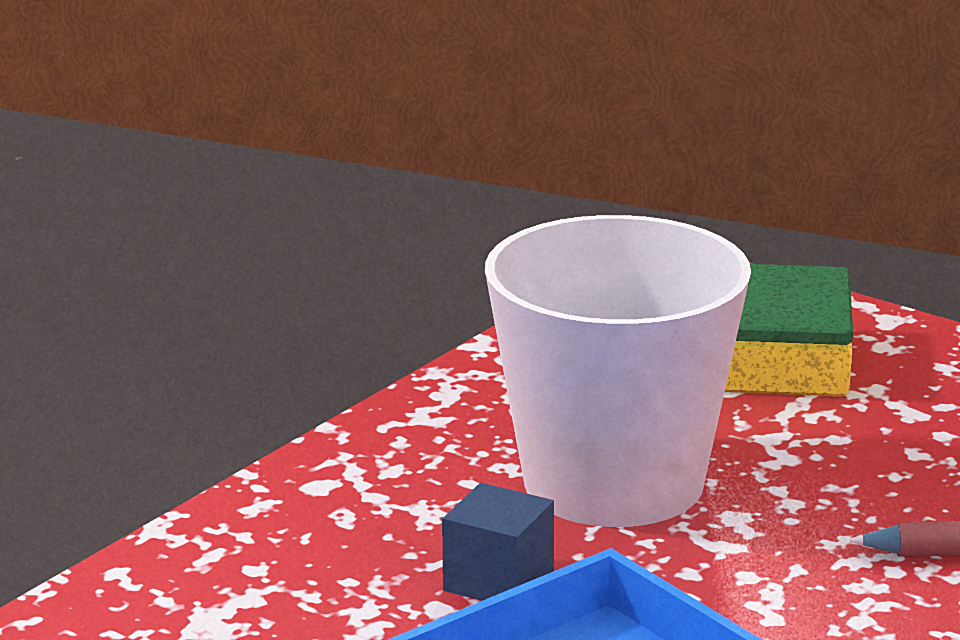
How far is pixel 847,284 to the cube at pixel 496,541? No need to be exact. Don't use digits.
Twenty-three centimetres
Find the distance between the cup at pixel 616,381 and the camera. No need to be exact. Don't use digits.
Eighty-six centimetres
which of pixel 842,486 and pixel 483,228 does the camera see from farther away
Pixel 483,228
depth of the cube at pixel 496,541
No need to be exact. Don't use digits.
Eighty-four centimetres
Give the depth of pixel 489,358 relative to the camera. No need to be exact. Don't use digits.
One hundred one centimetres
